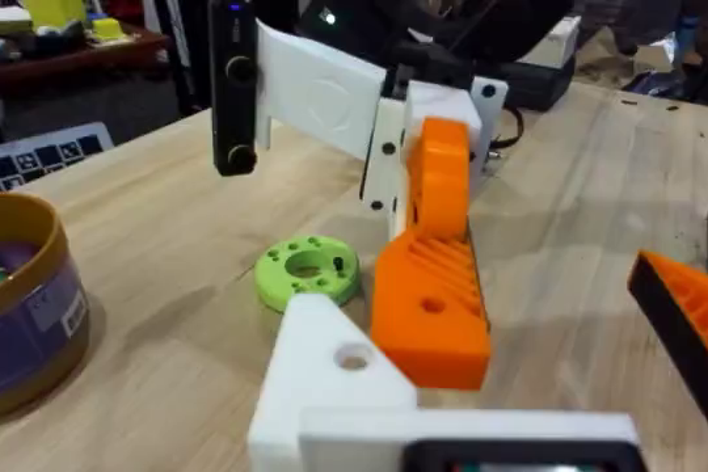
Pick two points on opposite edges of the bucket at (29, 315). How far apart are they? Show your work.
True size ≈ 13.0 cm
Edges: (43, 201), (43, 395)
Size in pixels = 395 − 201 = 194 px
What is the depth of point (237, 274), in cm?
42.6
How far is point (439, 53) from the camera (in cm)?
26.2
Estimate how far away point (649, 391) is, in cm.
34.4
